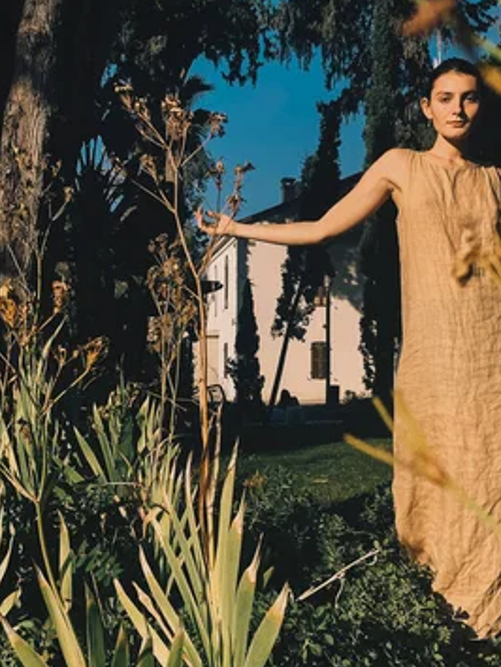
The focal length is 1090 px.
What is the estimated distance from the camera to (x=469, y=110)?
359 cm

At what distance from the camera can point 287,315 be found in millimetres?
26897

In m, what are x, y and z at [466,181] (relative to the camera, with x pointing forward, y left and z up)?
(3.63, -0.73, 0.51)

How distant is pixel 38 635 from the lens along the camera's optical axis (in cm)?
281

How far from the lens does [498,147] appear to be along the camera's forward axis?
17.1 meters

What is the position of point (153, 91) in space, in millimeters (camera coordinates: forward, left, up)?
(18352, 1643, 4098)

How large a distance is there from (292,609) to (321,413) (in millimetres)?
22890

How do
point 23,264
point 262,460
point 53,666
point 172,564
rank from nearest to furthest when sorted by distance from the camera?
point 172,564 → point 53,666 → point 23,264 → point 262,460

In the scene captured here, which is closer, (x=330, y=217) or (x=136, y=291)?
(x=330, y=217)

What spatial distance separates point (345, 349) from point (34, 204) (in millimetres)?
29026

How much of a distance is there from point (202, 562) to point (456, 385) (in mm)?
1626

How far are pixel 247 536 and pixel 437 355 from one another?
0.91 meters

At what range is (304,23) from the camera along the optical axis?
75.4 feet

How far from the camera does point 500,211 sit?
84cm

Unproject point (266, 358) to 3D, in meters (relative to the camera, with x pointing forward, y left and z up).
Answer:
(33.14, -0.49, -0.76)

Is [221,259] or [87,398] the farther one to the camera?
[221,259]

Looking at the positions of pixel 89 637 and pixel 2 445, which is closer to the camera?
pixel 89 637

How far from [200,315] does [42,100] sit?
154 inches

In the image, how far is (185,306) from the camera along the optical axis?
2.84 meters

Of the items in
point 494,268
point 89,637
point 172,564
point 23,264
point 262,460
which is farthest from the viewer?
point 262,460

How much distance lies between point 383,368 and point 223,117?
19.6 m

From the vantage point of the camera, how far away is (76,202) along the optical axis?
18.8 feet

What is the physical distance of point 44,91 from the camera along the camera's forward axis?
5.52m
